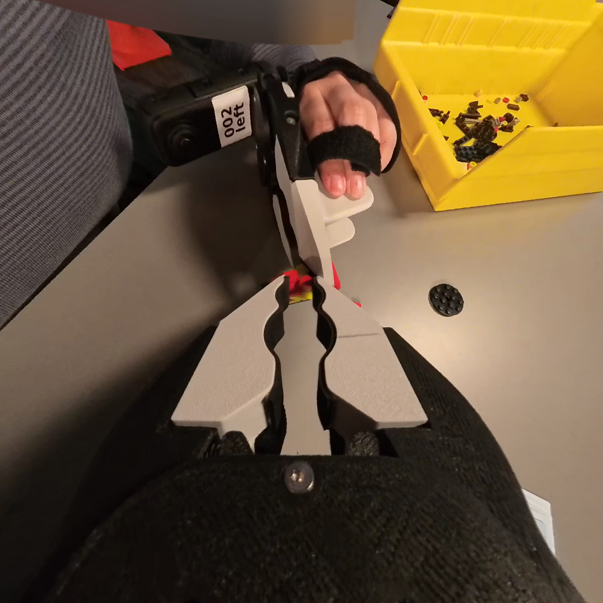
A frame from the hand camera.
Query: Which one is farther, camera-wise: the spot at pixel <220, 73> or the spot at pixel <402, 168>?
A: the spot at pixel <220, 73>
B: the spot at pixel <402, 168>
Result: B
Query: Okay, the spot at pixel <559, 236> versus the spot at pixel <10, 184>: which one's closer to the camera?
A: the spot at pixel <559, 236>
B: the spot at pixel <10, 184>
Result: B
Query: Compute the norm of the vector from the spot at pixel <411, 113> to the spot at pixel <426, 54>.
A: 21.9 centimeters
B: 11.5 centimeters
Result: B
